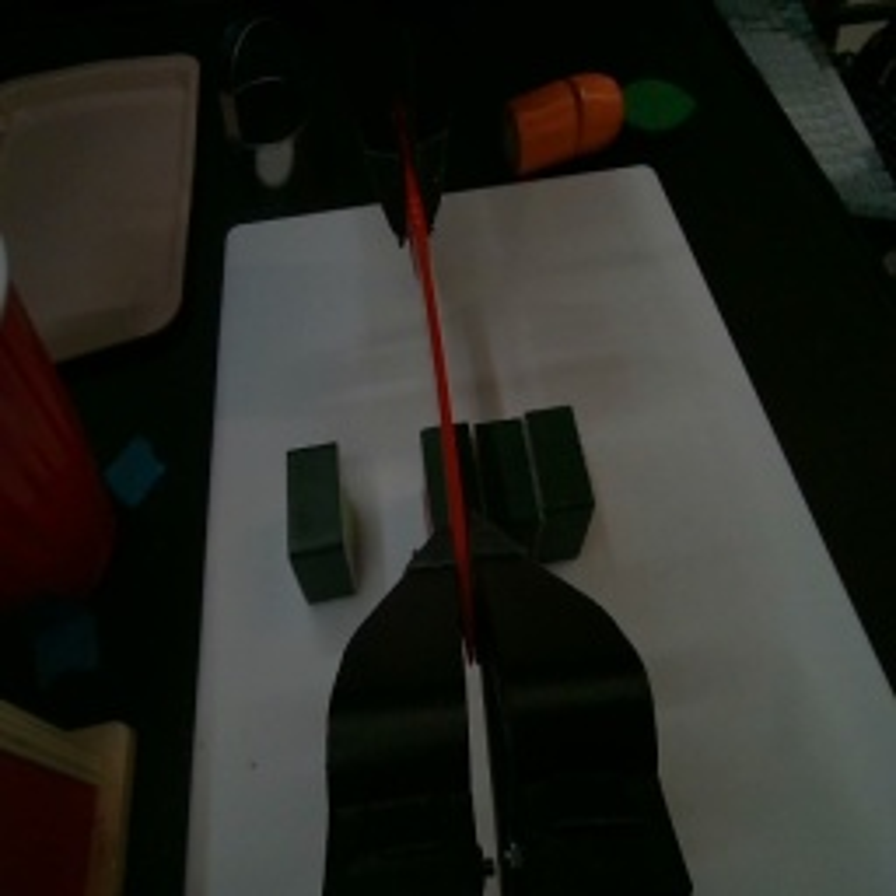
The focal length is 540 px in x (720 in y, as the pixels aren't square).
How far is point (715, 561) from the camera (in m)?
0.227
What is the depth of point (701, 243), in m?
0.319
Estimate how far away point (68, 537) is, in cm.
21.7
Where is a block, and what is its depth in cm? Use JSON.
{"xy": [320, 523], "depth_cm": 20.4}
